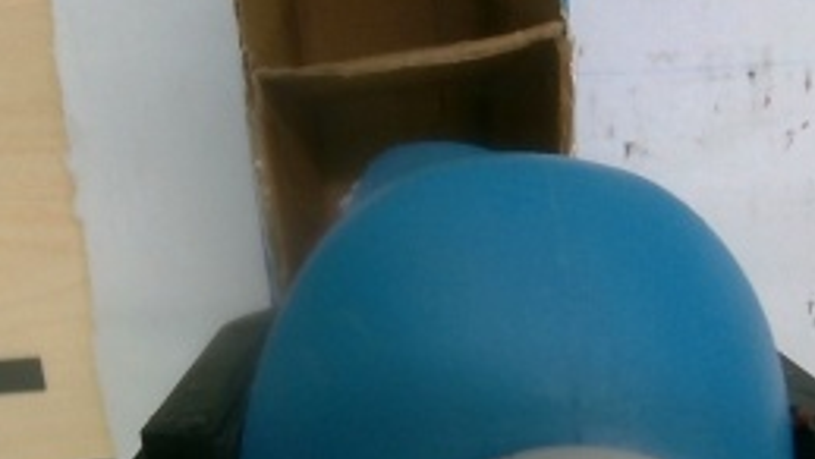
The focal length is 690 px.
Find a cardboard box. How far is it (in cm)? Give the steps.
Position in the image: (385, 64)
Endpoints: (248, 112), (571, 82)
Size in the image = sqrt((571 - 248)^2 + (112 - 82)^2) = 324 px
Physical size ≈ 9.9 cm
Distance = focal length * physical size / size in the image = 690 * 9.9 / 324 = 21.1 cm
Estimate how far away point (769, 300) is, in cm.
39.4
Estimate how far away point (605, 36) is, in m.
0.362
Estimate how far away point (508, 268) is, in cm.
7.5
